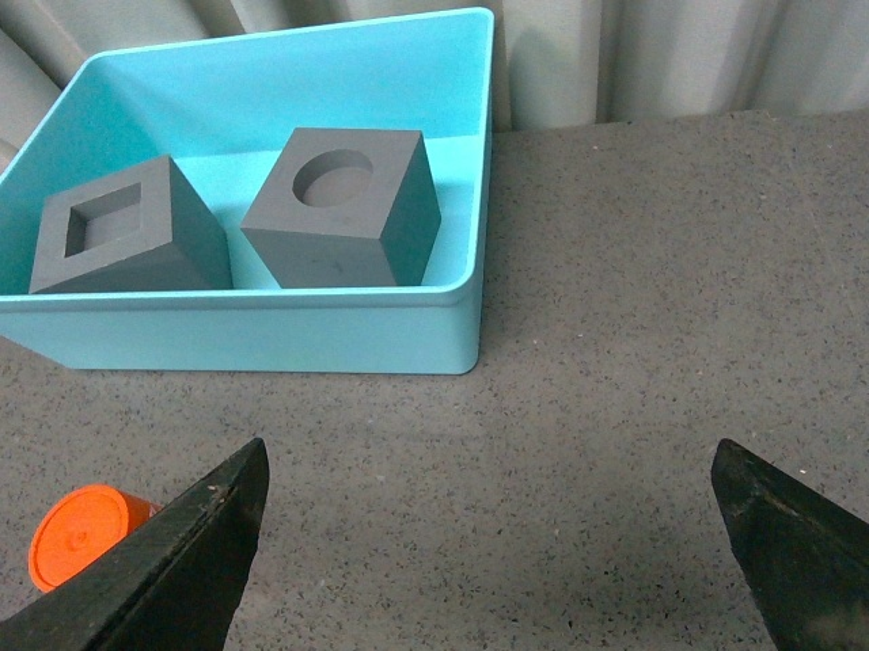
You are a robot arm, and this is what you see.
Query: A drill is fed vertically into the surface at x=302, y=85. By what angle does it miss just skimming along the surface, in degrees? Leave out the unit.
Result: 4
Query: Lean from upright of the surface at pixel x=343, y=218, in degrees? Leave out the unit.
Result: 90
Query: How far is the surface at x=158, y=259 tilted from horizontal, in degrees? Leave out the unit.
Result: 88
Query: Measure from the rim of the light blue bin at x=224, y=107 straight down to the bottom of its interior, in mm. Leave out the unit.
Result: 97
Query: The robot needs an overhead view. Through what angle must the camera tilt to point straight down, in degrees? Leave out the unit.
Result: 34
